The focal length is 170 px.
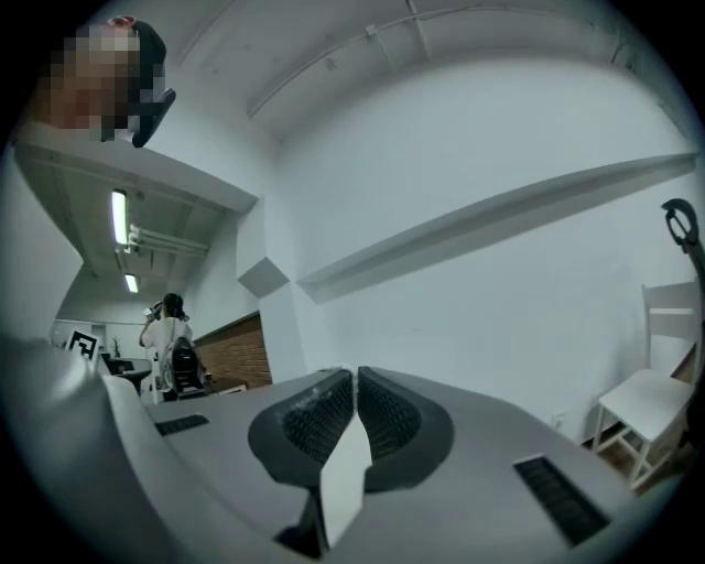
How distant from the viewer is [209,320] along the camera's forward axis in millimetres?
1949

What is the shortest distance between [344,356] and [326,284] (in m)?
0.483

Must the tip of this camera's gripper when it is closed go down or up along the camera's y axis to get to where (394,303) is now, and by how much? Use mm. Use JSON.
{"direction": "down", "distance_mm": 55}

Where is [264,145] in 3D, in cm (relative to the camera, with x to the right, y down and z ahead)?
(-89.8, -139.8, 128.2)

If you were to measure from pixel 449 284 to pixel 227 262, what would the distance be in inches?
88.95

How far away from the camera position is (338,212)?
0.941 metres

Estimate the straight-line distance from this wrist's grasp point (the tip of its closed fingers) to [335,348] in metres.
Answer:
1.006

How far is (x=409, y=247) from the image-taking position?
0.881 meters

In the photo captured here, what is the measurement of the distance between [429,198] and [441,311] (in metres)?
0.550

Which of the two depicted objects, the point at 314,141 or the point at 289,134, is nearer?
the point at 314,141

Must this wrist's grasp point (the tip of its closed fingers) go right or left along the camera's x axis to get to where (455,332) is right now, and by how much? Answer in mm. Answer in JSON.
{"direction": "right", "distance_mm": 503}

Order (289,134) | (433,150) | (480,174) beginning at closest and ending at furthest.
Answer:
1. (480,174)
2. (433,150)
3. (289,134)

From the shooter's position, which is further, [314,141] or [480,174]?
[314,141]

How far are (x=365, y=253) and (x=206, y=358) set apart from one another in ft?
12.189

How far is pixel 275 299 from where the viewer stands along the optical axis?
3.519ft

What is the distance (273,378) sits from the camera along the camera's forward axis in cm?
102.9

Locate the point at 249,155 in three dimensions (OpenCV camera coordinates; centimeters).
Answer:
(-88.9, -109.4, 107.6)

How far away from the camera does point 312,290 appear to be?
3.753 feet

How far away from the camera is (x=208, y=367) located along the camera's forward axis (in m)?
2.397

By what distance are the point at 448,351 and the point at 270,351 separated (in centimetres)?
112.1

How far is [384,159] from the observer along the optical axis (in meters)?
0.835

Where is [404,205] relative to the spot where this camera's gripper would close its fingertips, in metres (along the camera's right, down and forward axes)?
(0.259, -0.438, 0.650)

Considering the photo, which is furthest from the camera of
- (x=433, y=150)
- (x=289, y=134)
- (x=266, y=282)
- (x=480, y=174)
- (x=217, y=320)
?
(x=217, y=320)

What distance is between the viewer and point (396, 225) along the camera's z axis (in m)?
0.770

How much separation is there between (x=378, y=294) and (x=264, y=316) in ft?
2.727

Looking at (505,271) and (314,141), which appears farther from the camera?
(314,141)

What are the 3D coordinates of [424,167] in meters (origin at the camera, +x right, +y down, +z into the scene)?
(0.368, -0.599, 0.722)
